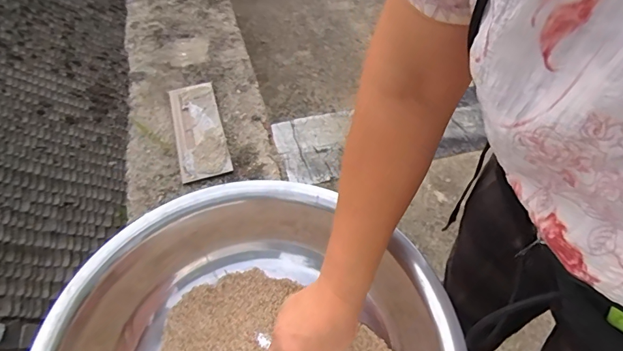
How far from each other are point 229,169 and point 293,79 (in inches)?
48.12

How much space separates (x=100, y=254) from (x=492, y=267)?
458 mm

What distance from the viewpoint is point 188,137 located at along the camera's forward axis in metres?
0.68

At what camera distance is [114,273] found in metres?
0.42

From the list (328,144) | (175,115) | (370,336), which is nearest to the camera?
(370,336)

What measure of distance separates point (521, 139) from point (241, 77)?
0.66 metres

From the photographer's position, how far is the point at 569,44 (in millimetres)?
178

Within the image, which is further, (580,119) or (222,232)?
(222,232)

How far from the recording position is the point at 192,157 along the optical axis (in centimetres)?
64.0

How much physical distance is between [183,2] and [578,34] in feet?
3.21

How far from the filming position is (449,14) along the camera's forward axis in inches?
10.16

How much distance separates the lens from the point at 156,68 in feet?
2.69

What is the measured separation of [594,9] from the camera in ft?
0.55

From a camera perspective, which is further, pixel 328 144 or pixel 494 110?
pixel 328 144

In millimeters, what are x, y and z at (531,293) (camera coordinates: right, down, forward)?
(213, 114, 394)

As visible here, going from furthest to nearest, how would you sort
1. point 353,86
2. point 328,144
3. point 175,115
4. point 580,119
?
point 353,86
point 328,144
point 175,115
point 580,119

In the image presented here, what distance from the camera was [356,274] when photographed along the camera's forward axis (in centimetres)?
36.6

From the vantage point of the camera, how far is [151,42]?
87.9 centimetres

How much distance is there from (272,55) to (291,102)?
34.6 centimetres

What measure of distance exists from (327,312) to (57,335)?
0.26 metres

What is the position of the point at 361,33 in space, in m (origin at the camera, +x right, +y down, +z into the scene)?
(0.248, -0.714, 2.081)

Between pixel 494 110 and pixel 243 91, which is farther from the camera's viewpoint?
pixel 243 91

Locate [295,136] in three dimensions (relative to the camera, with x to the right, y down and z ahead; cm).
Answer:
(-6.3, -14.7, 154.9)
